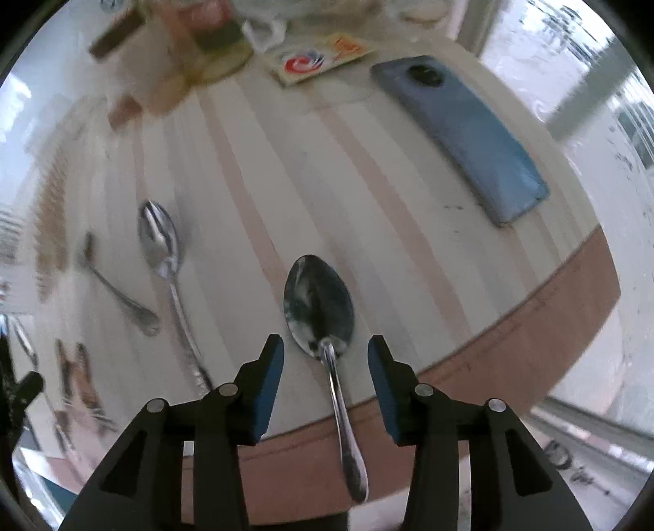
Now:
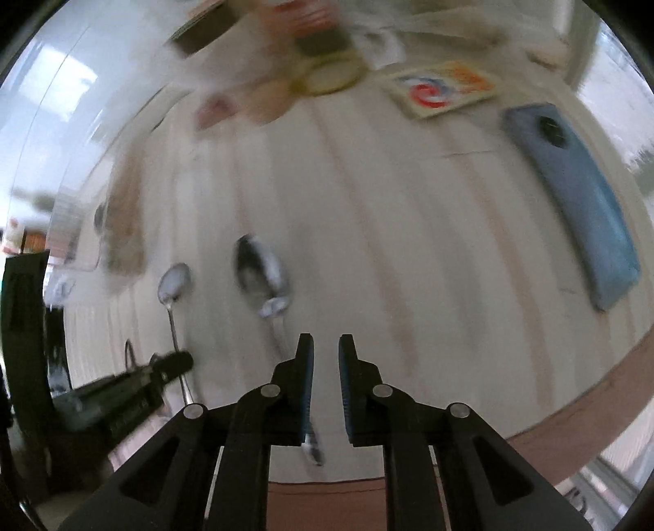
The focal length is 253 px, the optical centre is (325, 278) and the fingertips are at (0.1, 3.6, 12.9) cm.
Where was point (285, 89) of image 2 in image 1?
[182, 82]
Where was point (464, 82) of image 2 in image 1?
[339, 50]
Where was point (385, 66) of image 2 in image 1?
[268, 48]
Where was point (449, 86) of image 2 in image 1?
[323, 55]
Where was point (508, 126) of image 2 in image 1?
[377, 77]
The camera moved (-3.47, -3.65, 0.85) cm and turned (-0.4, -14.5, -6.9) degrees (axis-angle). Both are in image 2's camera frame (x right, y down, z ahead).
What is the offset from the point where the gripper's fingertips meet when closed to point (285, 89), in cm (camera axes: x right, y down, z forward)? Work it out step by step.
Same point in image 1: (182, 82)
Lens distortion: too large to triangulate
Depth ~ 16.5 cm
Right of the camera ~ -3.4 cm
Down from the camera ~ -15.7 cm
From the fingertips = (right, down, depth) - fingertips = (-3.4, -15.7, 16.5) - (0.1, 3.6, 12.9) = (-3.5, -19.3, 3.6) cm
Is that point where the fingertips would close? no
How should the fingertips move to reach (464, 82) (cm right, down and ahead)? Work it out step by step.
Same point in image 1: (339, 50)
Lens distortion: too large to triangulate
Depth ~ 12.0 cm
Right of the camera ~ 10.0 cm
Down from the camera ~ -14.2 cm
From the fingertips = (right, down, depth) - fingertips = (10.0, -14.2, 12.0) - (0.1, 3.6, 12.9) = (9.9, -17.8, -0.9) cm
Is that point where the fingertips would close? no
